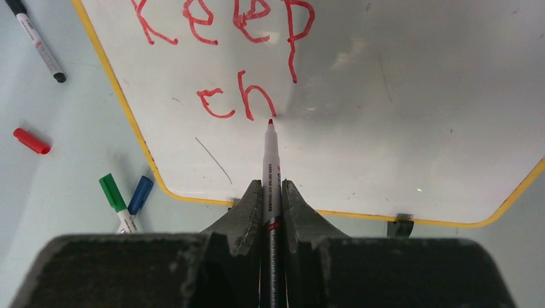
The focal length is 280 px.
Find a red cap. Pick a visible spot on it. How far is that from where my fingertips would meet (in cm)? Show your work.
Where the fingertips would meet: at (273, 187), depth: about 14.9 cm
Red cap: at (31, 140), depth: about 31.4 cm
Forward = object depth - fingertip depth = 31.4 - 14.9 = 16.5 cm
Right of the fingertips: about -27.8 cm
Down from the fingertips: about -3.4 cm
Straight-line distance = sqrt(forward^2 + right^2 + down^2) = sqrt(16.5^2 + (-27.8)^2 + (-3.4)^2) = 32.5 cm
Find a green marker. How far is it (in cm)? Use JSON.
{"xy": [115, 196], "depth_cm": 28.3}
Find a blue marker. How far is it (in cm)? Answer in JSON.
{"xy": [139, 195], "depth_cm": 29.2}
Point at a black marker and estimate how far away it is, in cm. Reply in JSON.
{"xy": [38, 42], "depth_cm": 32.7}
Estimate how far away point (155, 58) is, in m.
0.173
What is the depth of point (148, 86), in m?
0.189
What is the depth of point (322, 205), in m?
0.244
